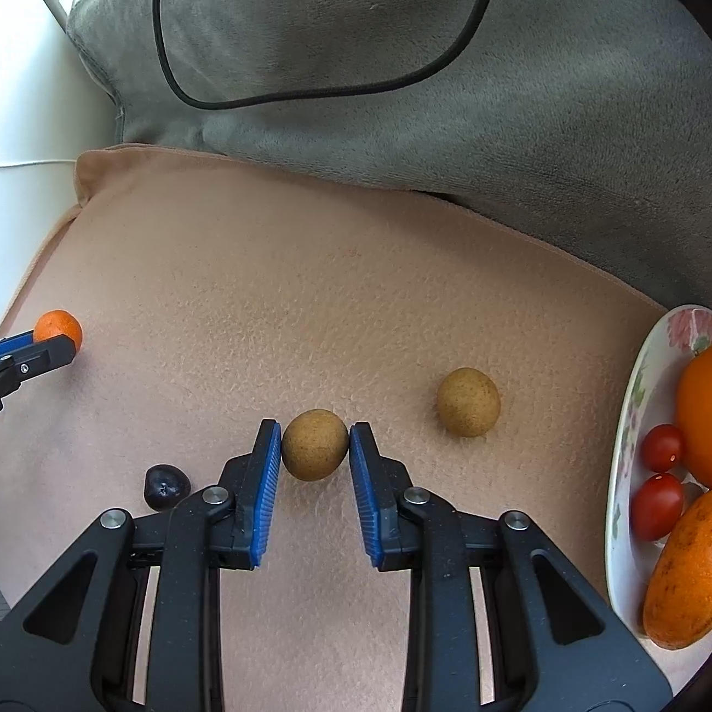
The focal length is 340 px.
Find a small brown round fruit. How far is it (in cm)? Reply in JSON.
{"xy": [315, 445], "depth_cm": 10.9}
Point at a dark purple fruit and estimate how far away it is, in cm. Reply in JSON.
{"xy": [167, 488], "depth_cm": 13.9}
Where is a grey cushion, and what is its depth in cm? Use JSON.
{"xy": [474, 110], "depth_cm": 9.8}
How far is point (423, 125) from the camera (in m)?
0.123
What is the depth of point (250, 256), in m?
0.193
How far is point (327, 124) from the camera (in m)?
0.163
